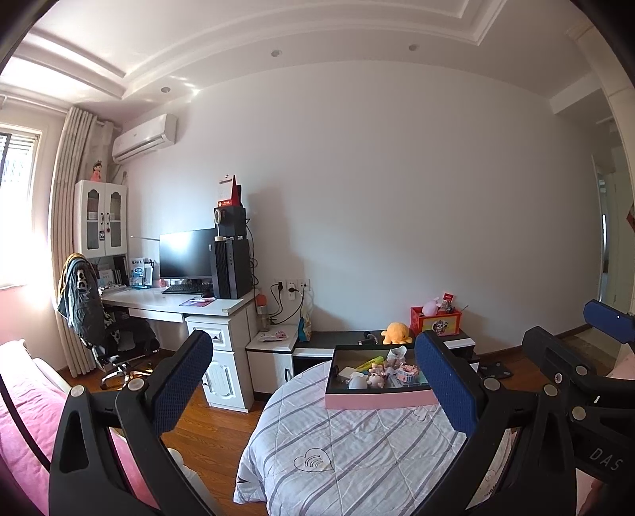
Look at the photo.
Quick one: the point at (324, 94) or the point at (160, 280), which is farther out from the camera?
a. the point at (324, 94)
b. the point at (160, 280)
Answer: b
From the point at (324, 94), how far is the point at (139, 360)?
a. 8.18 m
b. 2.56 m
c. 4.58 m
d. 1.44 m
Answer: b
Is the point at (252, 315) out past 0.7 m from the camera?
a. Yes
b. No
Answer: a
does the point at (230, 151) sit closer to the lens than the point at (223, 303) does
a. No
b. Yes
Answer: a
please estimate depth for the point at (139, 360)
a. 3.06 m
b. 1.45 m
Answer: b
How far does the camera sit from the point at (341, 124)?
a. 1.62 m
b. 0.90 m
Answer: a
